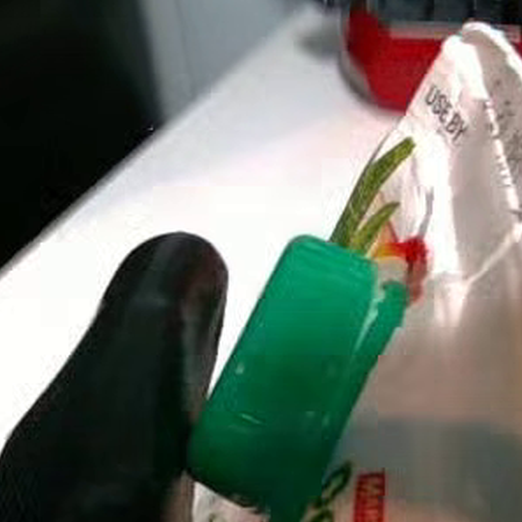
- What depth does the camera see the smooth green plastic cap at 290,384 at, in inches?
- 3.1 inches.
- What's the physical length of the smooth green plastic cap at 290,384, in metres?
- 0.032 metres.
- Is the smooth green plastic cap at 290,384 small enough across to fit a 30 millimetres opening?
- Yes.
